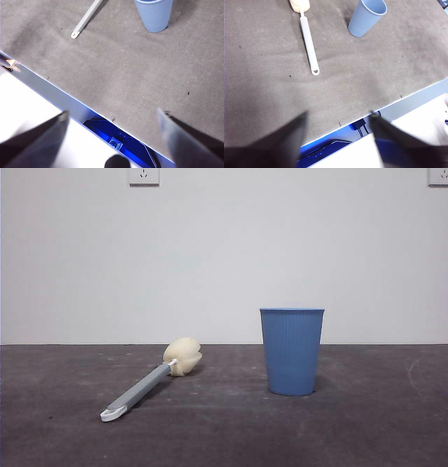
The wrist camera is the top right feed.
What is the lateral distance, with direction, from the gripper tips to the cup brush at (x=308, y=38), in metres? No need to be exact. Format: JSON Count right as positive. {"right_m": -0.08}
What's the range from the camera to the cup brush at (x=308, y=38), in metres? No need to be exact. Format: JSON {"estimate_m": 0.41}
